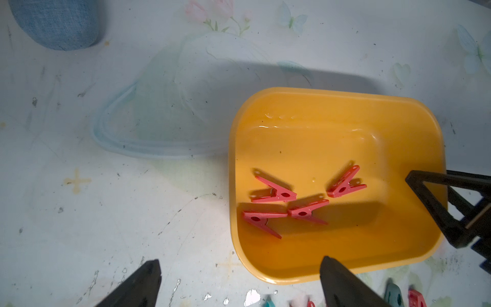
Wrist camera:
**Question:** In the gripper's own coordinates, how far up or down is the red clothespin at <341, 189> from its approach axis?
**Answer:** Shift 46 millimeters down.

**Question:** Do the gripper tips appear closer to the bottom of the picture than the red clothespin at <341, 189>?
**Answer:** Yes.

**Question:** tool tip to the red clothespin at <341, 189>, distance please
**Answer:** Distance is 195 millimeters.

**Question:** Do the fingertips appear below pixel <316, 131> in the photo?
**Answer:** Yes.

